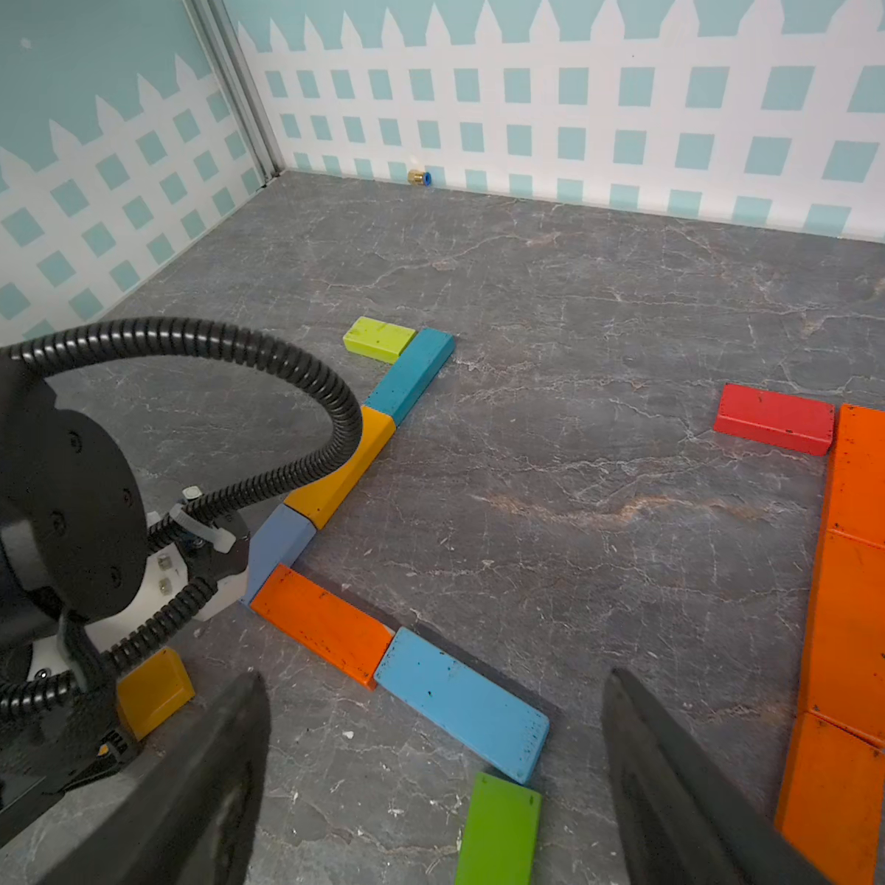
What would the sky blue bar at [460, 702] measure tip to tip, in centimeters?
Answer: About 8.7 centimeters
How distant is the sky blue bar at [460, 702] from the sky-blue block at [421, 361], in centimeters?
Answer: About 23.3 centimeters
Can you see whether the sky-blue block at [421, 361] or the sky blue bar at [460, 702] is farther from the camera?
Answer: The sky-blue block
